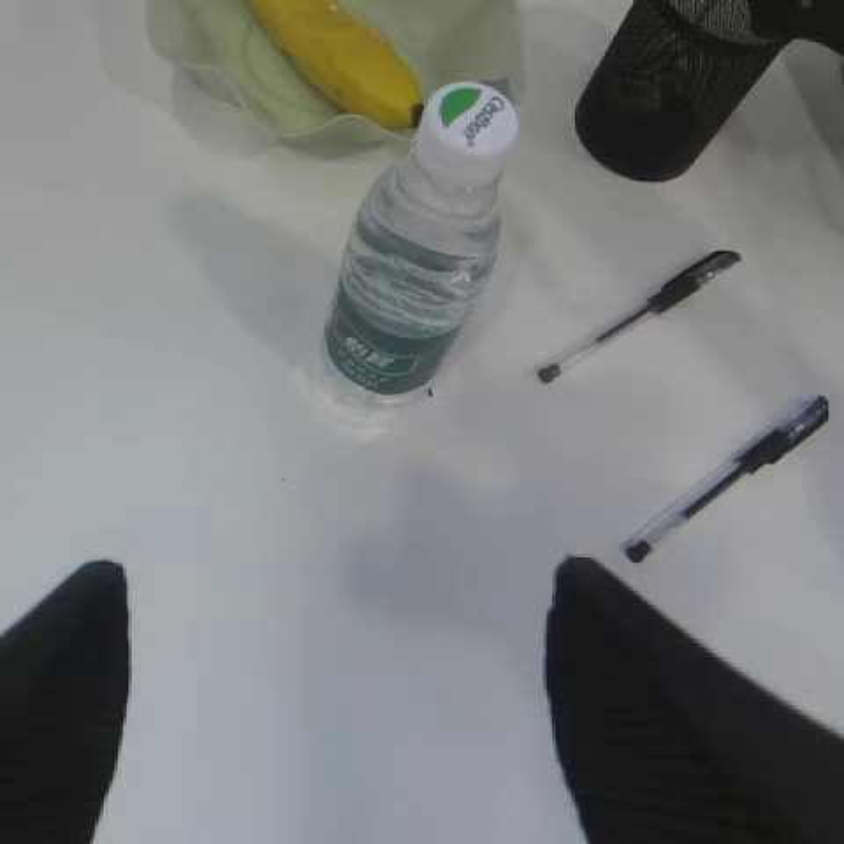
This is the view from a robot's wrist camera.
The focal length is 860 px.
The planar move that aligns the end effector with the pen holder located at x=681, y=62 is 7.0 inches to the right and 2.8 inches up.
The planar move that aligns the end effector with the banana is 0.0 inches to the left and 3.1 inches up.
The planar move that aligns the end effector with the bottle is 1.2 inches to the right and 0.1 inches up.
The bottle sits 12.7 inches from the camera.
The banana lies ahead of the gripper tips, along the gripper axis, by 15.8 inches.
